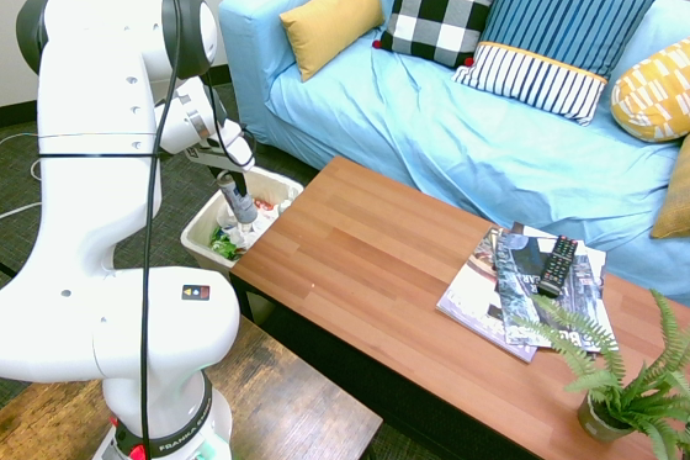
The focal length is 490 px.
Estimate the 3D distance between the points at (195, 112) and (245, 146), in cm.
17.1
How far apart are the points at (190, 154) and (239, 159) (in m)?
0.175
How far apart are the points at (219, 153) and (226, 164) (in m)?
0.030
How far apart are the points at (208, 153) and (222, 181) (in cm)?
10.3
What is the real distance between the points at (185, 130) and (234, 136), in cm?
14.4
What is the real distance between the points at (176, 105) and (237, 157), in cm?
18.2
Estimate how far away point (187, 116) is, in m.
0.919
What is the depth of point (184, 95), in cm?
93.6
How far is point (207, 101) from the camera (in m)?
0.928
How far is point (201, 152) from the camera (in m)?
1.128
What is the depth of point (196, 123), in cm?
92.7
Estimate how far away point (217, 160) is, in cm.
111.5
